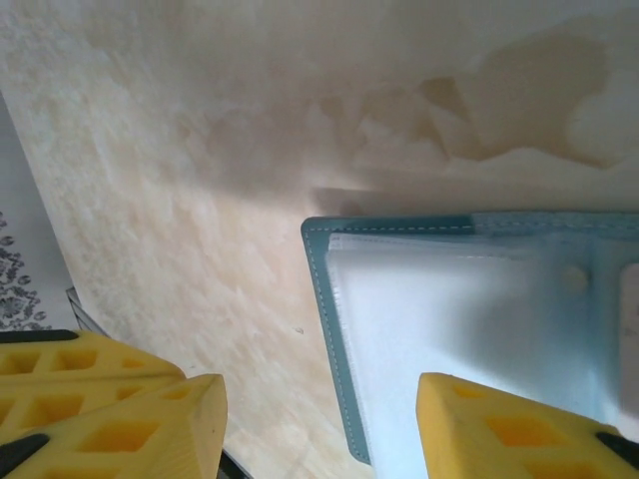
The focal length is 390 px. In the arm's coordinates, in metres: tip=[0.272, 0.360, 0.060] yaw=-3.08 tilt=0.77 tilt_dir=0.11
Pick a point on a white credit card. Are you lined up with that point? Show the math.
White credit card: pixel (629, 304)
Spot straight below the gripper: (420, 310)
Offset right in the picture ≈ 0.047 m
Offset up in the picture ≈ 0.023 m
Picture right, in the arm's axes = (cos(yaw), sin(yaw)) = (cos(-3.08), sin(-3.08)) = (-0.998, -0.062)
Picture up, in the arm's axes = (-sin(yaw), cos(yaw)) = (0.062, -0.998)
Move = offset right · picture right + offset up · picture up = 0.047 · (-0.998, -0.062) + 0.023 · (0.062, -0.998) = (-0.045, -0.026) m
Target = tip + move = (0.272, 0.360) + (-0.045, -0.026) = (0.227, 0.334) m
Length of the move = √((-0.045)² + (-0.026)²) = 0.052 m
Lined up (within 0.02 m)? 0.052 ≥ 0.02, so no
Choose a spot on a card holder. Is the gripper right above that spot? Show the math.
Card holder: pixel (580, 249)
Spot straight below the gripper: (420, 310)
Offset right in the picture ≈ 0.035 m
Offset up in the picture ≈ 0.032 m
Picture right, in the arm's axes = (cos(yaw), sin(yaw)) = (cos(-3.08), sin(-3.08)) = (-0.998, -0.062)
Picture up, in the arm's axes = (-sin(yaw), cos(yaw)) = (0.062, -0.998)
Move = offset right · picture right + offset up · picture up = 0.035 · (-0.998, -0.062) + 0.032 · (0.062, -0.998) = (-0.033, -0.034) m
Target = tip + move = (0.272, 0.360) + (-0.033, -0.034) = (0.239, 0.326) m
Length of the move = √((-0.033)² + (-0.034)²) = 0.047 m
Lined up (within 0.02 m)? 0.047 ≥ 0.02, so no
